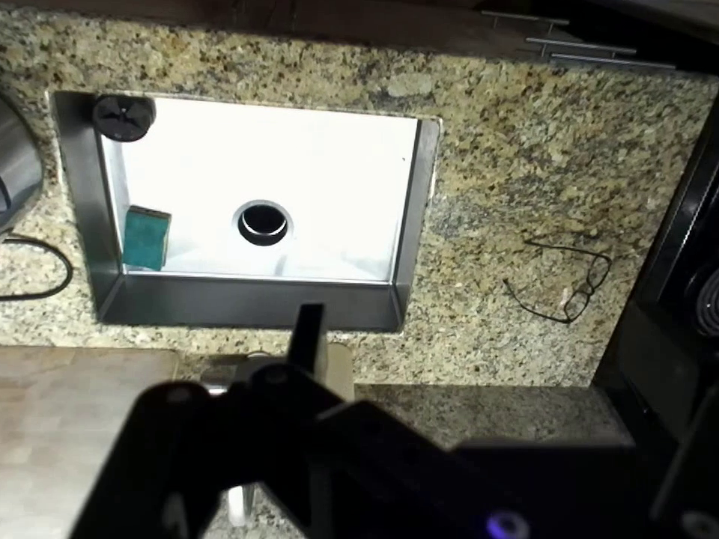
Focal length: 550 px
point-to-point distance the sink at pixel (253, 299)–the spot at (309, 496):
93.8 cm
depth difference (the spot at (619, 87) farther than the spot at (309, 496)):
66.0 cm
Euclidean distance the spot at (445, 107) to the spot at (553, 64):
15.8 cm
estimated depth of the spot at (553, 64):
74.3 cm
the sink at pixel (253, 299) distance from viewpoint:
102.1 cm
sensor-to-spot at (445, 107) distance:
75.6 cm
depth at the spot at (168, 460):
9.0 cm
